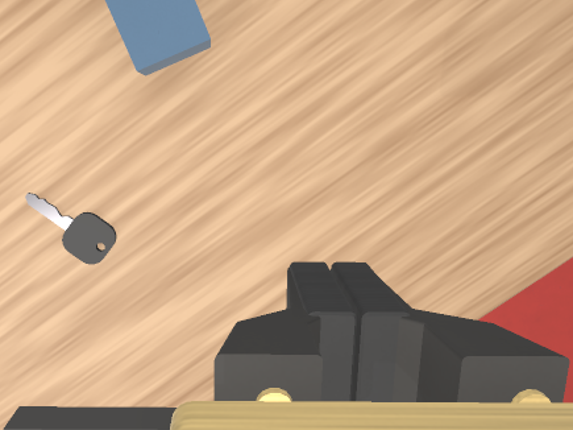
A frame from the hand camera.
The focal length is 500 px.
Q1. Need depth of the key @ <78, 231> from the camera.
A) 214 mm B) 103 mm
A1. A

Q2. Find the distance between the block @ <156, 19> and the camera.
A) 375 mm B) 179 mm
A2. B

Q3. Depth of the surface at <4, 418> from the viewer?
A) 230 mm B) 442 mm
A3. A

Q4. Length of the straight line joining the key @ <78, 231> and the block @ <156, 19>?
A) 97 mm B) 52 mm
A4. A

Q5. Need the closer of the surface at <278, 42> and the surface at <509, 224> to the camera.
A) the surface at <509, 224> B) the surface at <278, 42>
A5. B

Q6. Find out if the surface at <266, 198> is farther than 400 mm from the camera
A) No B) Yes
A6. A

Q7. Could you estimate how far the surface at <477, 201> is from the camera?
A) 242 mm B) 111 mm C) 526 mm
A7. A

